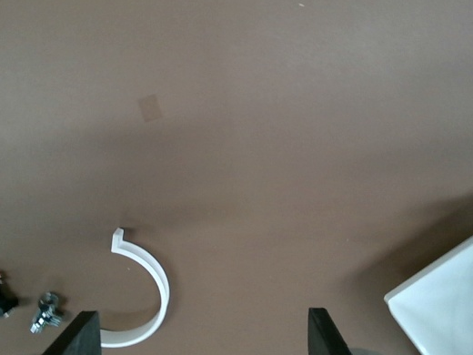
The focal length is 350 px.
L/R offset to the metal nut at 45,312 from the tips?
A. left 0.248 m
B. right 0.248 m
A

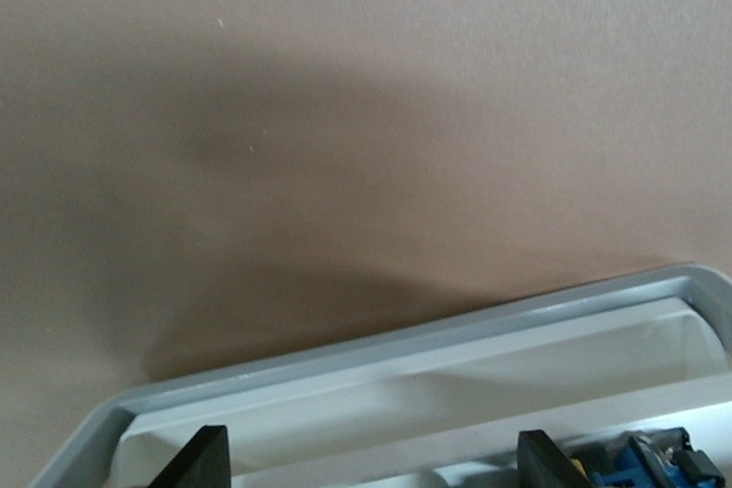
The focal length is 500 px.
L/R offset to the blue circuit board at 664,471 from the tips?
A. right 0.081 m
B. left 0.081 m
A

